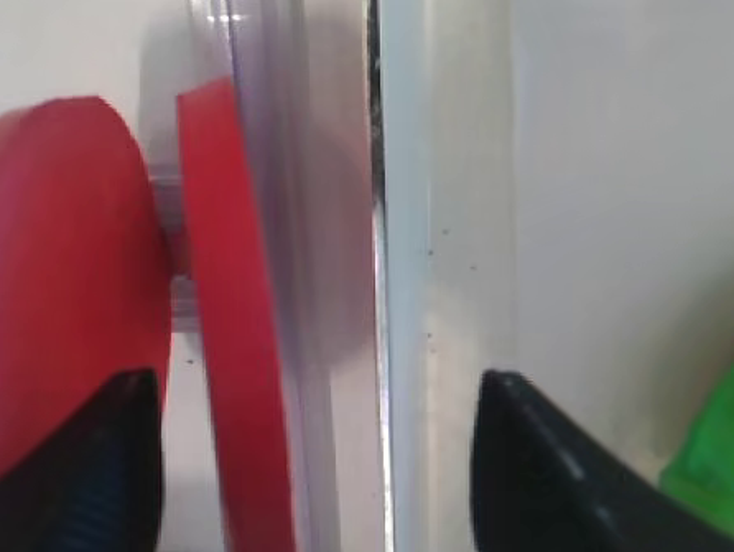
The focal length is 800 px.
### Guess how far pixel (x=695, y=396) is from the lens. Use cm.
18.3

### distance from camera to pixel (x=534, y=99)? Use cm.
15.6

### If you measured straight from pixel (x=165, y=287) to pixel (x=682, y=392) with a ruler, what would you get? Use cm.
11.3

### Quick one: pixel (x=18, y=409) or pixel (x=260, y=149), which is farther out from the camera?
pixel (x=260, y=149)

### What's the range from the camera to pixel (x=427, y=215)? Use cm.
16.8

### Guess how far pixel (x=682, y=392) is from the lens. Use cm.
18.3

### Tell me the distance from the viewpoint to pixel (x=165, y=287). Use cm.
16.6

